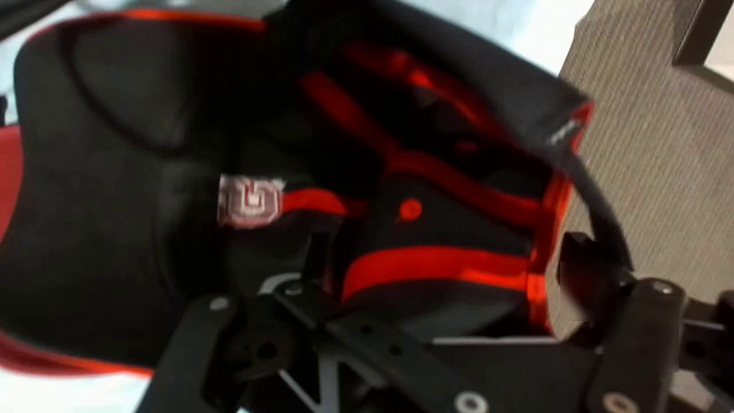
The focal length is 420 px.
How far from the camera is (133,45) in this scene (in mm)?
191

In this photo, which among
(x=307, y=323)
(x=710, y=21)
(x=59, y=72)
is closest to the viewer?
(x=307, y=323)

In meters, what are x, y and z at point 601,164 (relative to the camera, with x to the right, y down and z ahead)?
(0.841, -0.156, 1.525)

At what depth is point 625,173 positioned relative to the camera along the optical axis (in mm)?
1574

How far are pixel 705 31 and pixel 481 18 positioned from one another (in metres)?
1.613

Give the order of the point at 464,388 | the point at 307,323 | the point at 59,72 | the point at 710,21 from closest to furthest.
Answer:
1. the point at 464,388
2. the point at 307,323
3. the point at 59,72
4. the point at 710,21

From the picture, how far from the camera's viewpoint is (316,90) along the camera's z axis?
0.704 ft

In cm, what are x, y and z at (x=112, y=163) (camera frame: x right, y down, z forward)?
(-11.8, -2.1, 19.5)

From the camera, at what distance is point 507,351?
9.4 centimetres

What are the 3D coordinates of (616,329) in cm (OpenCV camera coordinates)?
(5.4, 2.7, 9.2)

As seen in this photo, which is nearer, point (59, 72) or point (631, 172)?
point (59, 72)

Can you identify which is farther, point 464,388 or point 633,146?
point 633,146

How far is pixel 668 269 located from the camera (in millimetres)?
1842

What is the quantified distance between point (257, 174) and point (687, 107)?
6.108 feet

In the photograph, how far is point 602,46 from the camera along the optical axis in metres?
1.365

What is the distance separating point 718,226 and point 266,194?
2262 millimetres

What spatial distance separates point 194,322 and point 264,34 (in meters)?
0.152

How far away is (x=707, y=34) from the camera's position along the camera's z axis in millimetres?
1424

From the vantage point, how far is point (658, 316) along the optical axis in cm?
9.8

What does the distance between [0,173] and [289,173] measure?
15.9cm

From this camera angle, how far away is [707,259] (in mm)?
1897

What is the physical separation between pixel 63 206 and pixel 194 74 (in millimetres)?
84
